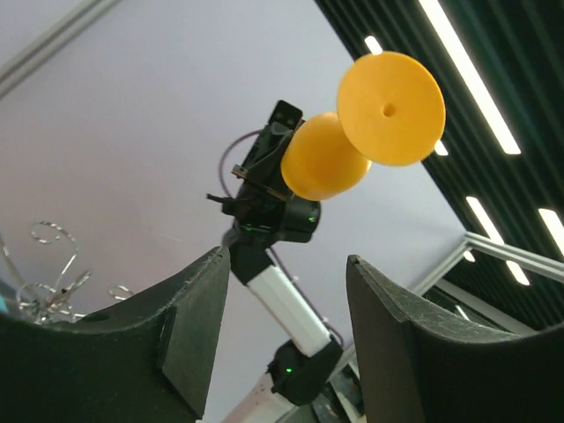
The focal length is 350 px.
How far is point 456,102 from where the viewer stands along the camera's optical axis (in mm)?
2456

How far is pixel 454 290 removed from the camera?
4760mm

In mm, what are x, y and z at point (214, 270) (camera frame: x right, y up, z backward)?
(-26, -20, -122)

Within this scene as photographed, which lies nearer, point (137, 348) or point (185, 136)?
point (137, 348)

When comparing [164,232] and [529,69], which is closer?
[164,232]

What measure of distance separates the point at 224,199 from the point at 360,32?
2.792 metres

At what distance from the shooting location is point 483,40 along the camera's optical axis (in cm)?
187.7

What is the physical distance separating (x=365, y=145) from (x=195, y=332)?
155 mm

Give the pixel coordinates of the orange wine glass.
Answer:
(352,131)

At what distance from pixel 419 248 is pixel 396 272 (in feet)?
0.320

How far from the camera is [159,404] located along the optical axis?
7.6 centimetres

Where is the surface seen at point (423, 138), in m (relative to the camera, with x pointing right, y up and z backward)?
(0.087, 0.049, -0.219)

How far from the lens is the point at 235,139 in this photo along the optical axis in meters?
0.801

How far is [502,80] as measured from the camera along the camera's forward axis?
76.98 inches

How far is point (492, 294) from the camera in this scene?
13.661 ft

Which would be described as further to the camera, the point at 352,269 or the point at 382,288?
the point at 352,269

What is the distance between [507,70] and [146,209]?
2.054 metres

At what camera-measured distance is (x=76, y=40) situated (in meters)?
0.691
